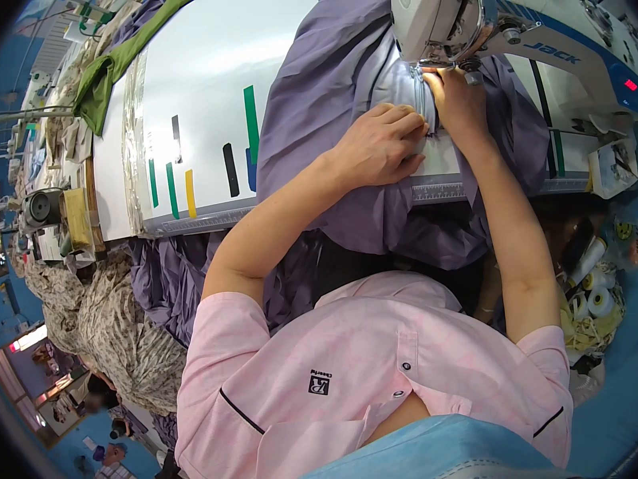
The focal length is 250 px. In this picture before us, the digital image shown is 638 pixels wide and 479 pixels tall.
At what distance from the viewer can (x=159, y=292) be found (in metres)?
0.660

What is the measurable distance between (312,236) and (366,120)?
34.8cm

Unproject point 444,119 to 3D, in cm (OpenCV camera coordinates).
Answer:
(15.4, -14.7, 25.1)

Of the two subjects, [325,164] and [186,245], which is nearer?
[325,164]

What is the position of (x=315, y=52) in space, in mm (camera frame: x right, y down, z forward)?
(-9, -253, 264)

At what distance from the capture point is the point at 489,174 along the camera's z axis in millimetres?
234

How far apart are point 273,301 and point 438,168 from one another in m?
0.450

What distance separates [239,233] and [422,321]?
0.259 meters

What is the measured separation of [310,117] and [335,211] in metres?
0.136

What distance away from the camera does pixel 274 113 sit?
31.3 cm

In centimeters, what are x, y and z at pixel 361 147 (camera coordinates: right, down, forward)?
(4.9, -10.8, 27.6)

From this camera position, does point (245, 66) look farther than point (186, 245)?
No

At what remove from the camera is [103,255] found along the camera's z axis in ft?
1.826

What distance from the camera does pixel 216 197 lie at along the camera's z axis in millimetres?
386

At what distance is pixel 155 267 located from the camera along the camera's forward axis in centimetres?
62.4

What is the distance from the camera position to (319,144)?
32.4 cm

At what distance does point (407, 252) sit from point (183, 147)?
1.674 ft

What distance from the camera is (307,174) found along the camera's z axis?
29.6 centimetres

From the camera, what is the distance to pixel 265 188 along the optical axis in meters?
0.354

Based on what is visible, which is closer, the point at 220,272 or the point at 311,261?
the point at 220,272

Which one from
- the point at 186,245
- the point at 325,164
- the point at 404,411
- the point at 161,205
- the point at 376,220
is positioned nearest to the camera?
the point at 404,411

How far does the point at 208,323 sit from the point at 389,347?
0.673 feet

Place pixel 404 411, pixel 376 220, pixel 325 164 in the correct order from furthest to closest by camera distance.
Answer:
pixel 376 220 → pixel 325 164 → pixel 404 411
